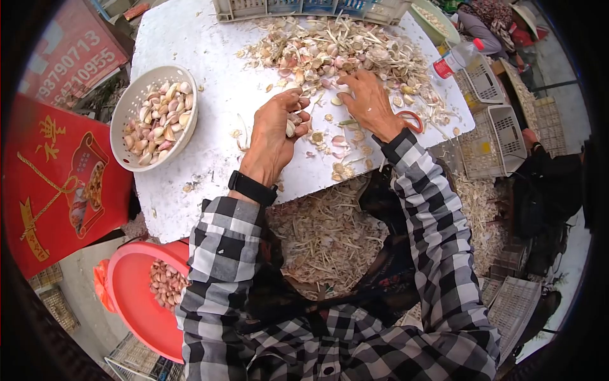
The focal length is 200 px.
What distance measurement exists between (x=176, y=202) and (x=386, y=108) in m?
0.410

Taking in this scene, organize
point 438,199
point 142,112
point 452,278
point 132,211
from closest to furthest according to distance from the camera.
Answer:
point 452,278 → point 438,199 → point 142,112 → point 132,211

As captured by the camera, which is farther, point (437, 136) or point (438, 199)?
point (437, 136)

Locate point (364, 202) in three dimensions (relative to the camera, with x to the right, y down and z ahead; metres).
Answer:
(0.214, 0.061, 0.620)

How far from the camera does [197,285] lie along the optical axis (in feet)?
0.586

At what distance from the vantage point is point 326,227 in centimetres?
65.9

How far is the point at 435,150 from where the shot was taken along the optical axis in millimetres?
771

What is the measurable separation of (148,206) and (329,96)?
434 mm

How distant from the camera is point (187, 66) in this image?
1.086 ft

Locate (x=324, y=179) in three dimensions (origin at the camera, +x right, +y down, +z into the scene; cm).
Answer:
(4.6, -1.0, 36.6)

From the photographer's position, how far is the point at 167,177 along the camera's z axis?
12.48 inches

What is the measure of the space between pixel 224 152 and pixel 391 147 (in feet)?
0.945

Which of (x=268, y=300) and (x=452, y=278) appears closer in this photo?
(x=452, y=278)

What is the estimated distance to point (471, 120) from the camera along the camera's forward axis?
43.4 centimetres

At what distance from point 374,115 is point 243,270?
287 mm

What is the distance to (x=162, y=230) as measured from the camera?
30.8 centimetres

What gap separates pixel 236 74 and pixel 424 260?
488mm

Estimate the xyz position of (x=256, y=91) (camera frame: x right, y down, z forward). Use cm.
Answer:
(-8.6, -18.6, 35.3)

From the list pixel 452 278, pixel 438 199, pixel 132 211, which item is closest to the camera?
pixel 452 278

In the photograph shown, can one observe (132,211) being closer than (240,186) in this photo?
No

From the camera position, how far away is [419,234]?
0.266m

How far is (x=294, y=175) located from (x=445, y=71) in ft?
1.676

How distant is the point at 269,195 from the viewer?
23.6cm
